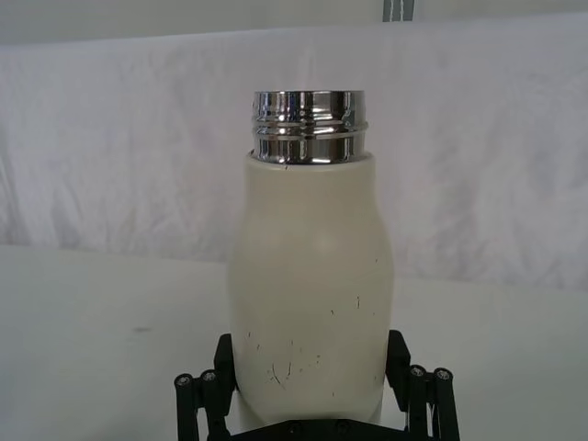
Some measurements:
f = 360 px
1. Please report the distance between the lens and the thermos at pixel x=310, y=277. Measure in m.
0.125 m.
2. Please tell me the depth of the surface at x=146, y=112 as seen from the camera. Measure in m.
0.531 m.
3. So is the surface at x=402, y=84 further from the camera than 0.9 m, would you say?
No.
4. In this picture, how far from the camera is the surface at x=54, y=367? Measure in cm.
32.1 cm.
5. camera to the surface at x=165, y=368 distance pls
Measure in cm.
31.7 cm.
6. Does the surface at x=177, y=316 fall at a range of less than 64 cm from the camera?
Yes.
